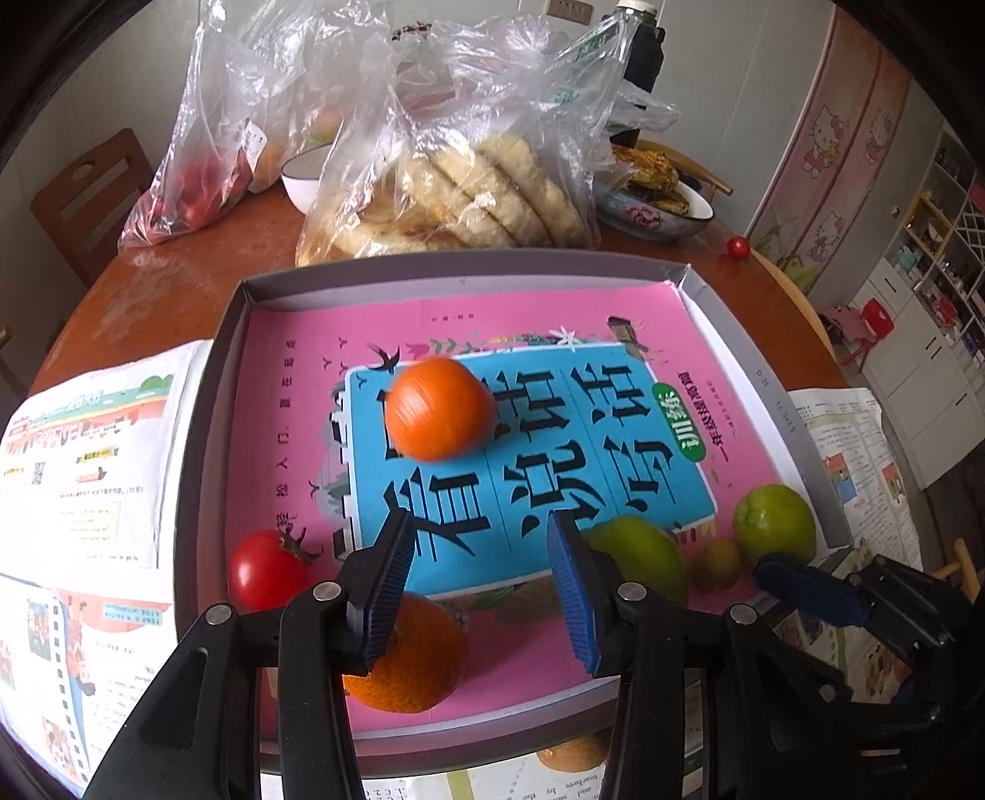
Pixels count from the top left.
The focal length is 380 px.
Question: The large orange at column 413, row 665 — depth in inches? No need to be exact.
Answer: About 4 in

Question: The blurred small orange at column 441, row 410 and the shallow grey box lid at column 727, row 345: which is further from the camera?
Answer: The shallow grey box lid

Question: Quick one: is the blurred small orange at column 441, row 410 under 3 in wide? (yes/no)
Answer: Yes

